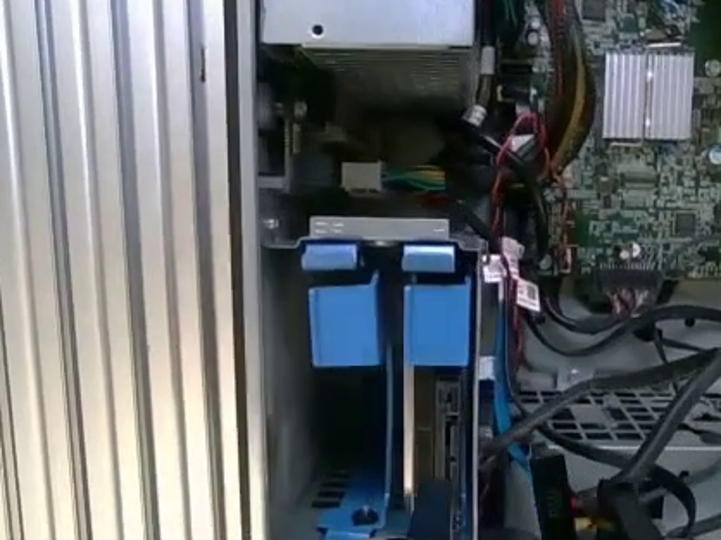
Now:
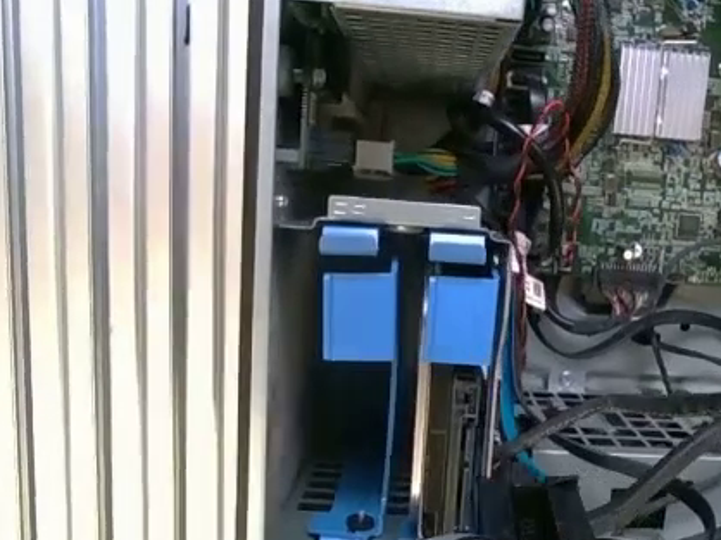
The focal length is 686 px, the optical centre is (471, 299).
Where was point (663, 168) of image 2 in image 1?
[656, 168]
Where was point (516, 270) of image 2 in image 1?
[504, 274]
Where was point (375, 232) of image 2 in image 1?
[353, 247]
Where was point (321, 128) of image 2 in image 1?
[308, 154]
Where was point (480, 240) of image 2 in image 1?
[449, 250]
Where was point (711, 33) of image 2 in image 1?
[697, 34]
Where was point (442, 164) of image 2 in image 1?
[431, 179]
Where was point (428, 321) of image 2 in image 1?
[408, 327]
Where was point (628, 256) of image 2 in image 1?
[625, 255]
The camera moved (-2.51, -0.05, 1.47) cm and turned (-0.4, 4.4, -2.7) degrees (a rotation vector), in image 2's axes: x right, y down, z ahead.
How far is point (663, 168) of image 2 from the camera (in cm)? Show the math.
Same point in image 1: (656, 168)
Lens distortion: small
Without the rotation = (656, 168) rotated by (0.4, -4.4, 2.7) degrees = (607, 173)
Shift in x = 607 - 663 = -56 px
Pixels from centre = 607 - 471 = 136 px
Depth = (focal length * move right - pixels from centre * move ahead) / shift = (686 * (-2.51) - 136 * 1.47) / (-56) = (-1721.86 - 199.92) / (-56) = -1921.78 / (-56) = 34.3 cm
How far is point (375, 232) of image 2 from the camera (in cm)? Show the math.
Same point in image 1: (353, 247)
Lens distortion: small
Without the rotation = (353, 247) rotated by (0.4, -4.4, 2.7) degrees = (301, 234)
Shift in x = 301 - 375 = -74 px
Pixels from centre = 301 - 471 = -170 px
Depth = (focal length * move right - pixels from centre * move ahead) / shift = (686 * (-2.51) - (-170) * 1.47) / (-74) = (-1721.86 - (-249.9)) / (-74) = -1471.96 / (-74) = 19.9 cm
